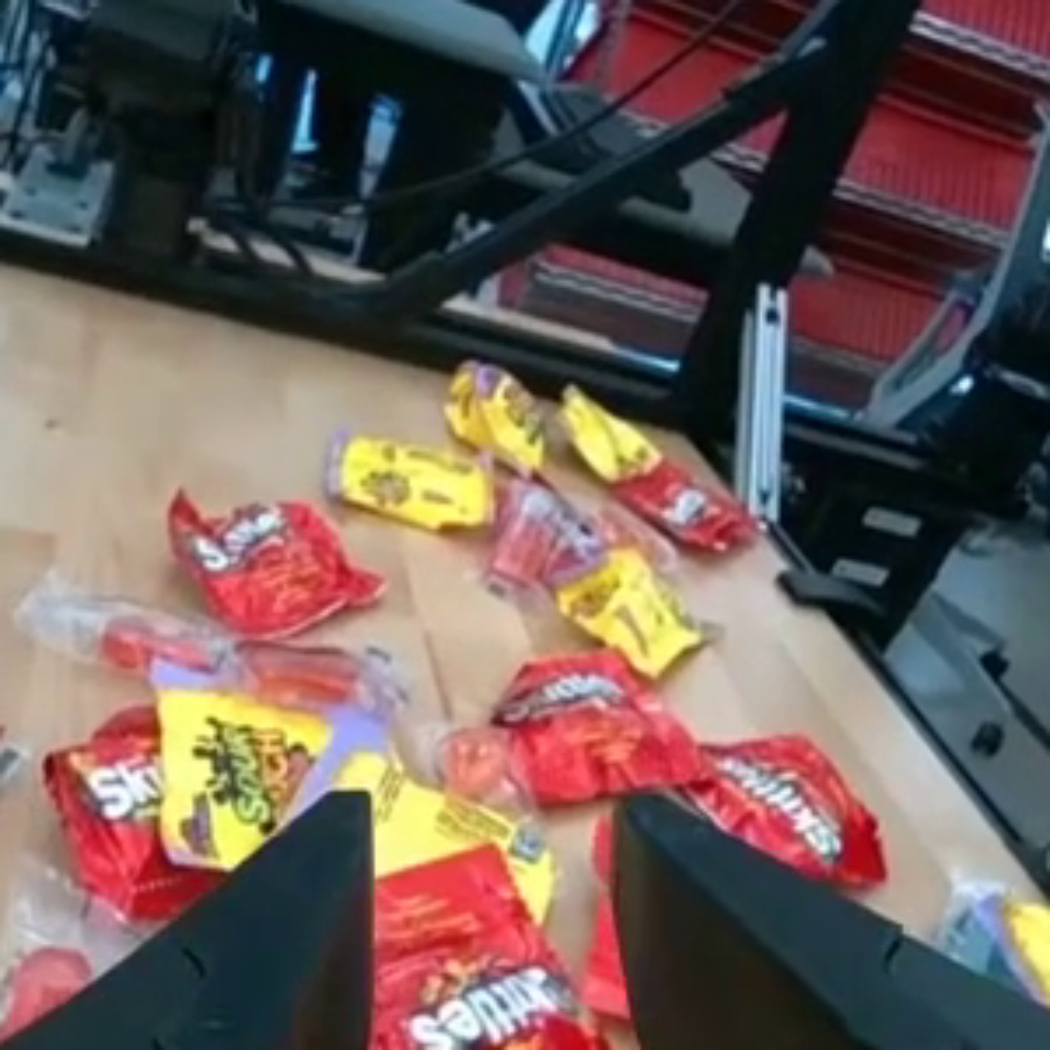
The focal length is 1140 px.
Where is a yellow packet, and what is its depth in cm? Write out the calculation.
Pixel: (421, 484)
Edge pixels: (331, 471), (493, 498)
Size in pixels = sqrt((493 - 331)^2 + (498 - 471)^2) = 164 px
Actual size: about 7.8 cm
Depth = focal length * actual size / size in pixels = 1140 * 7.8 / 164 = 54.2 cm
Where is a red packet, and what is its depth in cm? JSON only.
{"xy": [267, 558], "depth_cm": 42.8}
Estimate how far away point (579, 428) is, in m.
0.649
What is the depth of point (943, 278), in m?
2.990
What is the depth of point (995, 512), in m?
0.831
